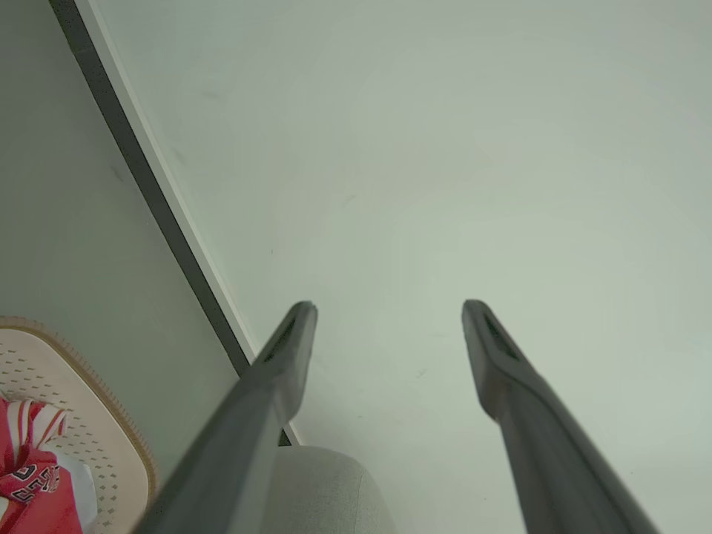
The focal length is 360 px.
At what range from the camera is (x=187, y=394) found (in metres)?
0.71

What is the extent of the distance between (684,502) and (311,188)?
132.6 centimetres

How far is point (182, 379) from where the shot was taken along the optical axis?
70.8cm

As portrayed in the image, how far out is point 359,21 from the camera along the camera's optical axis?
512 mm

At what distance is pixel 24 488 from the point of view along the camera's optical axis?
31.1 cm

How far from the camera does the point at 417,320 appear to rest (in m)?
0.73

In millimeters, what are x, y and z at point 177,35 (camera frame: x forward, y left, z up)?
(555, 265, 344)

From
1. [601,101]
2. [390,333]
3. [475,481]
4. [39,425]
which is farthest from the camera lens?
[475,481]

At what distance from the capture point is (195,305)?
77.9cm

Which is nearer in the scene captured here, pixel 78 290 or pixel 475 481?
pixel 78 290

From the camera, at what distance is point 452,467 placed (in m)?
0.94

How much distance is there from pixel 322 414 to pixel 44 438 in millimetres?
614

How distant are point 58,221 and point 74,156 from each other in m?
0.11

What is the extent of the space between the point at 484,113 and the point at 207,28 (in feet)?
1.40

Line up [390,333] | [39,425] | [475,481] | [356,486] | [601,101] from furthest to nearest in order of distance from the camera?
[475,481] > [390,333] > [356,486] > [601,101] > [39,425]

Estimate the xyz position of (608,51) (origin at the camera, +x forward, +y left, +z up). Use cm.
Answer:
(48.0, -35.3, 30.3)

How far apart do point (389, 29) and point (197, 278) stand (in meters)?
0.57

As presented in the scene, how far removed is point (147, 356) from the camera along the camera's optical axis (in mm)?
640

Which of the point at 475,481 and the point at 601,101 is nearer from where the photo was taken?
the point at 601,101

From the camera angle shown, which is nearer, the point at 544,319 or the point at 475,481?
the point at 544,319

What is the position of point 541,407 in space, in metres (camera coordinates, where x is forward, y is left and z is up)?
(0.068, -0.037, -0.028)

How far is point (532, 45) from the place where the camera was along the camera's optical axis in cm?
49.4

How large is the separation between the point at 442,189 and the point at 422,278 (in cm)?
17.4
